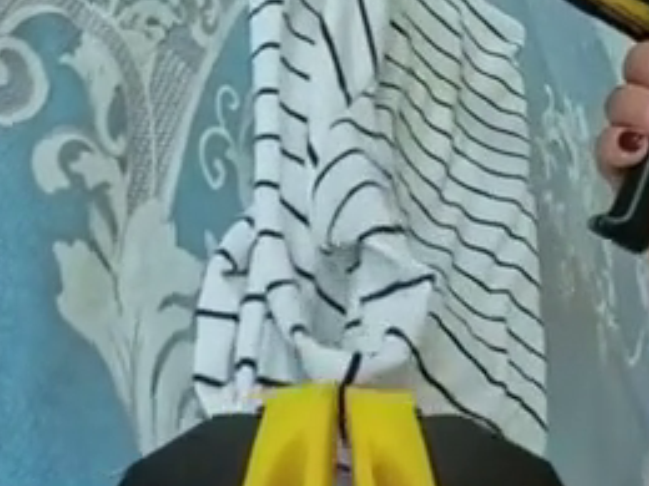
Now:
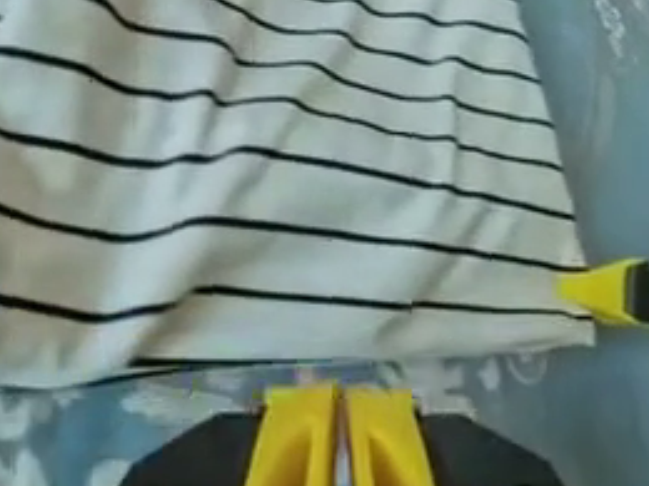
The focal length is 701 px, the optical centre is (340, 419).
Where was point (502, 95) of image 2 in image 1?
[525, 329]
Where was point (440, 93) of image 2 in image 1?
[497, 316]
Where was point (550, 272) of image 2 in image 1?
hidden
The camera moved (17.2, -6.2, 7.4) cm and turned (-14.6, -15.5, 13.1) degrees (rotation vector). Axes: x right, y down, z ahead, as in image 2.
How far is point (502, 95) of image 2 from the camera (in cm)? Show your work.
Match in image 1: (525, 329)
Lens distortion: too large to triangulate
Estimated depth ≈ 43.5 cm
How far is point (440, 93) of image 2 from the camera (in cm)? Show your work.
Match in image 1: (497, 316)
Lens distortion: too large to triangulate
Estimated depth ≈ 40.0 cm
